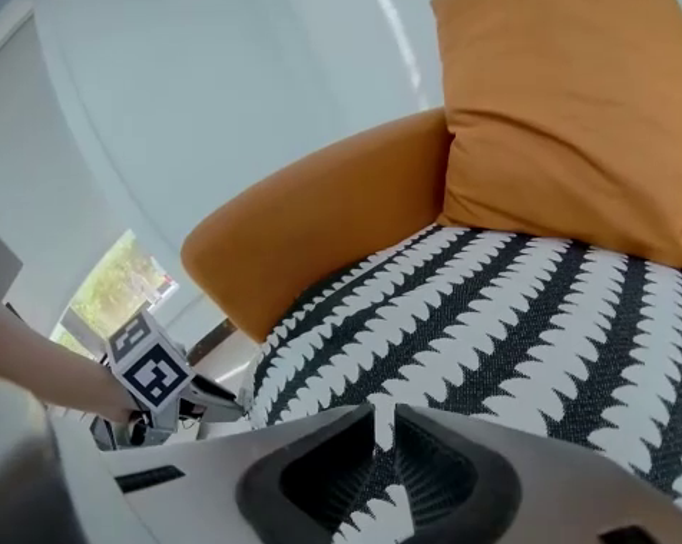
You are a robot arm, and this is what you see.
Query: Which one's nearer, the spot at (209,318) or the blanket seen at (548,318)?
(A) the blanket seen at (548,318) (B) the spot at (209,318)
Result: (A) the blanket seen at (548,318)
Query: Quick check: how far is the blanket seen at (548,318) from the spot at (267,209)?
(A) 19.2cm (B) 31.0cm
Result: (B) 31.0cm
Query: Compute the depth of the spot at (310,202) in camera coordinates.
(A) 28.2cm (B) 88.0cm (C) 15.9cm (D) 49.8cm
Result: (A) 28.2cm
